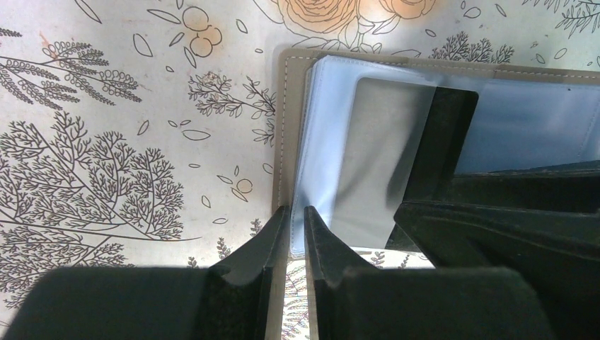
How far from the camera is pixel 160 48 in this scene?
117 millimetres

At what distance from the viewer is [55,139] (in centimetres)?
12.0

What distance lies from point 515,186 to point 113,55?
0.547 feet

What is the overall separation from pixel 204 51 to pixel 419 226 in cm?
11.2

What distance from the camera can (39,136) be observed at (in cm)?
11.8

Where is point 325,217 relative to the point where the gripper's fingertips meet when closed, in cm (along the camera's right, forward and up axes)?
(1.4, 0.5, -0.3)

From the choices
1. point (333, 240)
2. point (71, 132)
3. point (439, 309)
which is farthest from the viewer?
point (71, 132)

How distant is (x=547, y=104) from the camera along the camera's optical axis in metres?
0.14

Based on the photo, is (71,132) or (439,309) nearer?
(439,309)

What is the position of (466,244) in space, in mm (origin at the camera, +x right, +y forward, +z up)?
(59, 108, -26)

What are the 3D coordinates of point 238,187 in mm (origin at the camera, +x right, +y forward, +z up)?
(-30, 144, -7)

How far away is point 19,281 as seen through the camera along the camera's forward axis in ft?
0.45

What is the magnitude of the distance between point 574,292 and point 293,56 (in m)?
0.12

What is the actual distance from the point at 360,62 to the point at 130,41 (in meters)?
0.09

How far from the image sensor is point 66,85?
11.4cm

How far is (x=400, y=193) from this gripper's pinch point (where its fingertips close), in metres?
0.05

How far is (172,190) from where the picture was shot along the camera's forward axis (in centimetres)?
13.7

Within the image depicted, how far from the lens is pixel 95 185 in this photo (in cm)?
12.9

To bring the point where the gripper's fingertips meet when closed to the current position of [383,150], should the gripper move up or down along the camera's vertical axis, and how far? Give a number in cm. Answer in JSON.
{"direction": "up", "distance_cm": 2.9}

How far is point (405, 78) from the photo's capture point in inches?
5.11

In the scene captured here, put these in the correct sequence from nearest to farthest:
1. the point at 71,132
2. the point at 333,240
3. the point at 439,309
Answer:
the point at 439,309 < the point at 333,240 < the point at 71,132

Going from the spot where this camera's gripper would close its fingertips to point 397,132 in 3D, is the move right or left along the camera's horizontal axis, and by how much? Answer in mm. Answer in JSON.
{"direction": "right", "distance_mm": 46}

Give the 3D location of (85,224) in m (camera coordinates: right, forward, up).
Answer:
(-0.096, 0.134, -0.023)

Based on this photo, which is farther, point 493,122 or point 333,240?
point 493,122

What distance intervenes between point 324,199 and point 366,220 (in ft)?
0.09

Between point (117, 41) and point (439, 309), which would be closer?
point (439, 309)

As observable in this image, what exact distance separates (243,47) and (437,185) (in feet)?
0.36
